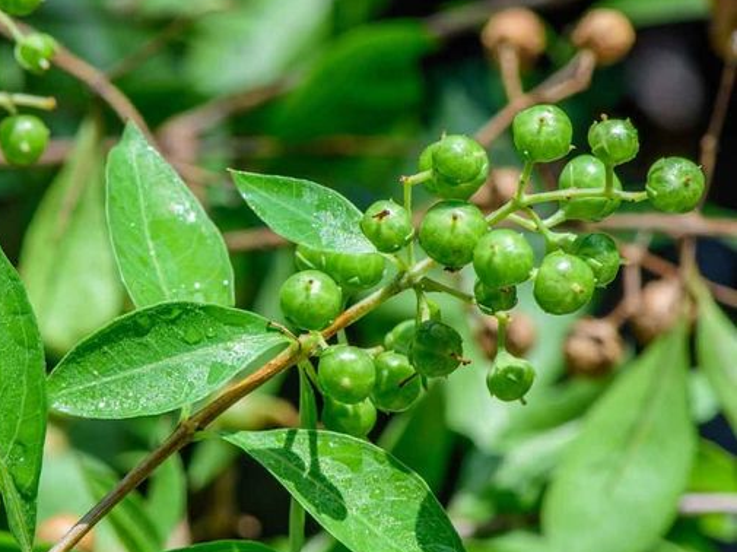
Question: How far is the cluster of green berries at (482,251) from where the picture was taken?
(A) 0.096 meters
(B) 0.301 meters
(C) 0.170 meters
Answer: (C) 0.170 meters

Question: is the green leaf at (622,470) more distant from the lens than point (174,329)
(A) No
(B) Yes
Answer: (B) Yes

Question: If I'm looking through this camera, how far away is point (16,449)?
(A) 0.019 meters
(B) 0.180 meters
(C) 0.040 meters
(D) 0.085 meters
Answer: (B) 0.180 meters

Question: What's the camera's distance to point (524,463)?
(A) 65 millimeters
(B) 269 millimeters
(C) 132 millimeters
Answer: (B) 269 millimeters

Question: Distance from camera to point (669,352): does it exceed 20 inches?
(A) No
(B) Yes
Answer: (A) No

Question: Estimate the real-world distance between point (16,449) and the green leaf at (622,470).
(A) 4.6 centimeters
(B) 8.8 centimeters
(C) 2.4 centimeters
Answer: (B) 8.8 centimeters

